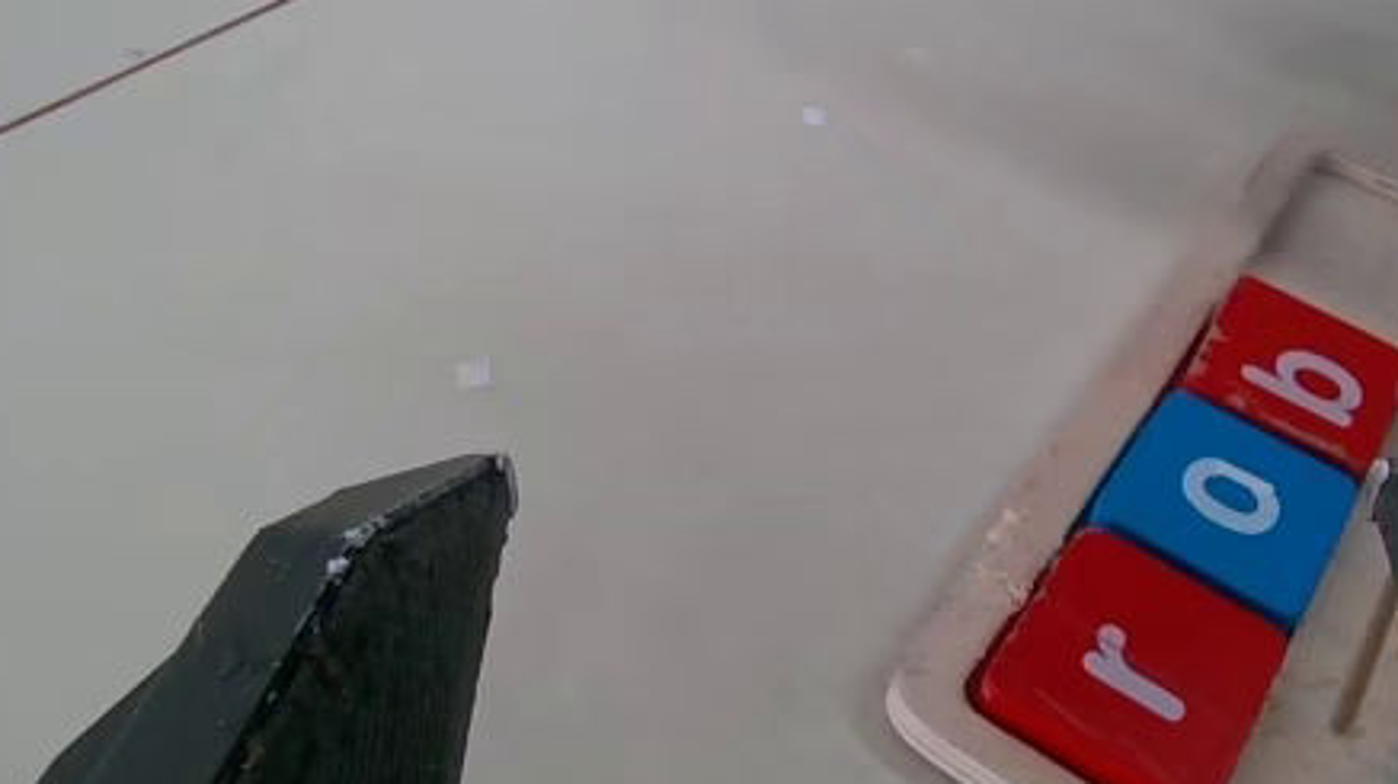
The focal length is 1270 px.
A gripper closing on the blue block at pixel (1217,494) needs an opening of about 1.2 inches.
